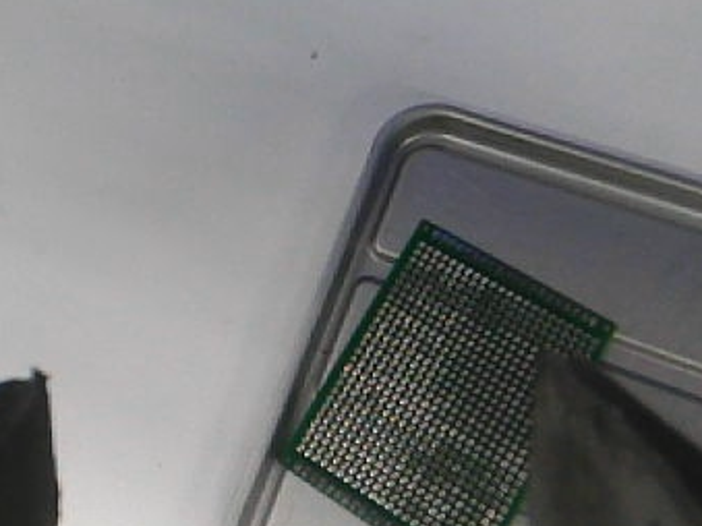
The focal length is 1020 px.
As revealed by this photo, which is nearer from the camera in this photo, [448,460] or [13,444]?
[13,444]

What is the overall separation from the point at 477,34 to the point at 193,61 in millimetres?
90

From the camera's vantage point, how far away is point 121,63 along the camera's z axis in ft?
1.06

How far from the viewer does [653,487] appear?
0.09 m

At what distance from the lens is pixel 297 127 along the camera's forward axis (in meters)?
0.31

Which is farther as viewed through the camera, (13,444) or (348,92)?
(348,92)

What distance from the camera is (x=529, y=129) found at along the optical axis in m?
0.30

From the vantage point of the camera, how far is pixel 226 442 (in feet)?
0.96

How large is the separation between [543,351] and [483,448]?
1.22 inches

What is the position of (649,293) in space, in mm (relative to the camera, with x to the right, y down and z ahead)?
(82, 8, 291)

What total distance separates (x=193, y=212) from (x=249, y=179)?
20mm

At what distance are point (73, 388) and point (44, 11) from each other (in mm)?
126

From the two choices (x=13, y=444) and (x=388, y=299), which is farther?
(x=388, y=299)

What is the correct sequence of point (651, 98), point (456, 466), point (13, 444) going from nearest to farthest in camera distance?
point (13, 444) → point (456, 466) → point (651, 98)

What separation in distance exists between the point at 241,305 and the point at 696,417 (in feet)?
0.42

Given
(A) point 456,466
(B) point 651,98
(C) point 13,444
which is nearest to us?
(C) point 13,444

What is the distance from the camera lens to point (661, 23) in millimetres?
311

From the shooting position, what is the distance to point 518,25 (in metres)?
0.32

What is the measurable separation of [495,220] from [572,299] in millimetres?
30

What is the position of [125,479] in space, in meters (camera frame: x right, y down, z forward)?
(-0.064, 0.061, 0.292)

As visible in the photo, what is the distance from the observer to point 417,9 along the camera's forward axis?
12.57 inches

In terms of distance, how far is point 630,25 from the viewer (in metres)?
0.31

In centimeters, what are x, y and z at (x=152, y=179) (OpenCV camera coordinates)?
(-6.2, -2.6, 31.3)
